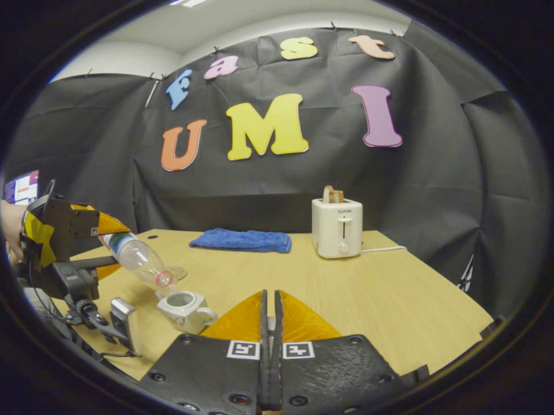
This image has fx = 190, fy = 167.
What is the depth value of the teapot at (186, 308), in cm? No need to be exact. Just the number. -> 18
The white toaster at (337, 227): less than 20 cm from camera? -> Nope
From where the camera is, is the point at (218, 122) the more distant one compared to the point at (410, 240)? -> Yep
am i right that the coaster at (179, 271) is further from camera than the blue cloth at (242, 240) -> Nope
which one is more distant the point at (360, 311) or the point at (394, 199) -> point at (394, 199)
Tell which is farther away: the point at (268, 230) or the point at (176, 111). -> point at (176, 111)
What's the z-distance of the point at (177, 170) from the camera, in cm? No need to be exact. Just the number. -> 87
